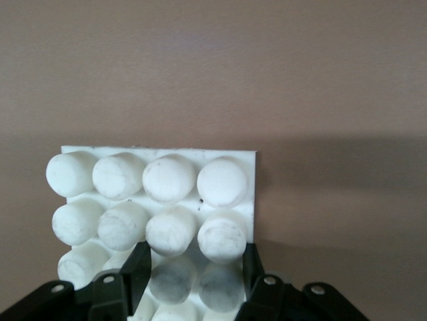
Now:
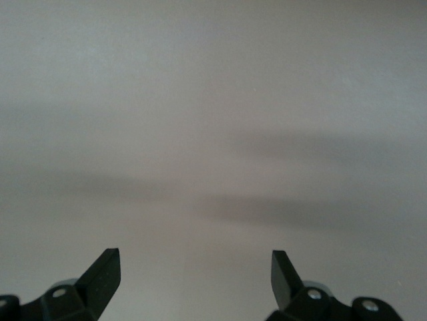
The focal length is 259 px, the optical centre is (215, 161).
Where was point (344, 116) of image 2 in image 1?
out of view
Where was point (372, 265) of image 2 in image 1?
out of view
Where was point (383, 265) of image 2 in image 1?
out of view
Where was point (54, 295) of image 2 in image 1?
on the gripper
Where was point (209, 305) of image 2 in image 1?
out of view
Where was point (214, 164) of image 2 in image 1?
out of view
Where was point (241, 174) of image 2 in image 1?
out of view
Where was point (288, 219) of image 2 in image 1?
out of view
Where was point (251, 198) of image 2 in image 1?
out of view
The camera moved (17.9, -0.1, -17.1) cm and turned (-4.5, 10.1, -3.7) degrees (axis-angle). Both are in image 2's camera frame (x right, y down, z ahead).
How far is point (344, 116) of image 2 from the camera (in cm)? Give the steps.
Match in image 1: out of view, so can't triangulate
Depth by eye ≈ 30.9 cm
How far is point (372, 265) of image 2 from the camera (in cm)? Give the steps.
Match in image 1: out of view, so can't triangulate
Depth by eye ≈ 35.5 cm
